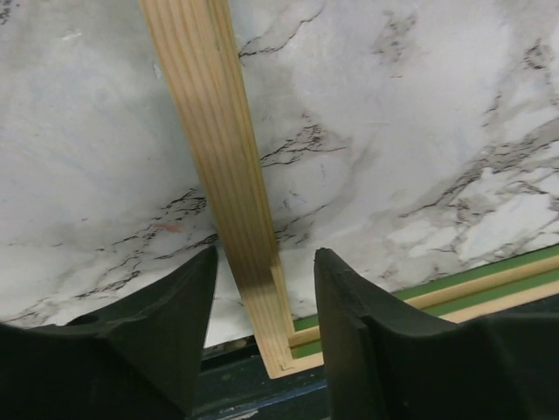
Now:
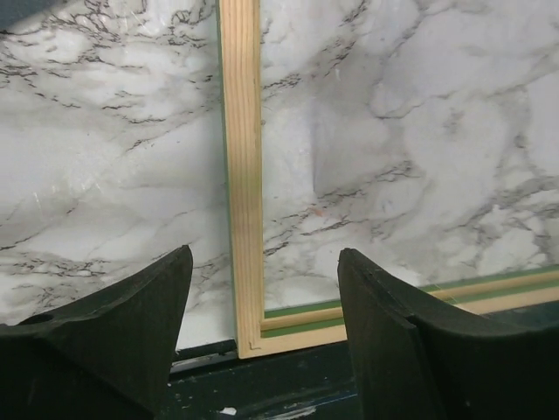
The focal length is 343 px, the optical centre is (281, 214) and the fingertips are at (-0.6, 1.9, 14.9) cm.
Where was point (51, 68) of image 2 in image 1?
out of view
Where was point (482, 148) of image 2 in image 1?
[459, 81]
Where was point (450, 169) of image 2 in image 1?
[398, 126]
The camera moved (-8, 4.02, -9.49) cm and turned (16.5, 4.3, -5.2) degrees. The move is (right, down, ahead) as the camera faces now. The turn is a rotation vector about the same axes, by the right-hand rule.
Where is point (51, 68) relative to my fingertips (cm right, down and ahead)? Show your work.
Same point in image 1: out of view, so can't triangulate
Depth ≈ 15.8 cm
Right of the camera ≈ -10.8 cm
Down from the camera ≈ -6.8 cm
From the fingertips = (right, down, depth) − fingertips = (-10.8, -6.8, 15.8) − (-0.6, 1.9, 14.9) = (-10.2, -8.7, 0.9) cm
Would the fingertips close on that exact spot? no
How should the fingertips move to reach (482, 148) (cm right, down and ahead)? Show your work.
Same point in image 1: (459, 81)
Lens distortion: small
Corrected for the turn = (459, 81) rotated by (-16.5, -4.3, 5.2) degrees = (424, 202)
Disparity in x = 424 − 482 = -58 px
Pixels from centre = 424 − 281 = 143 px
Depth = (focal length × move right − pixels from centre × move ahead) ÷ disparity = (343 × (-8) − 143 × (-9.49)) ÷ (-58) = (-2744 − (-1357.07)) ÷ (-58) = -1386.93 ÷ (-58) = 23.9 cm
Right of the camera ≈ 14.2 cm
Down from the camera ≈ -4.6 cm
From the fingertips = (right, down, depth) − fingertips = (14.2, -4.6, 23.9) − (-0.6, 1.9, 14.9) = (14.8, -6.5, 9.0) cm
Would the fingertips close on that exact spot? no
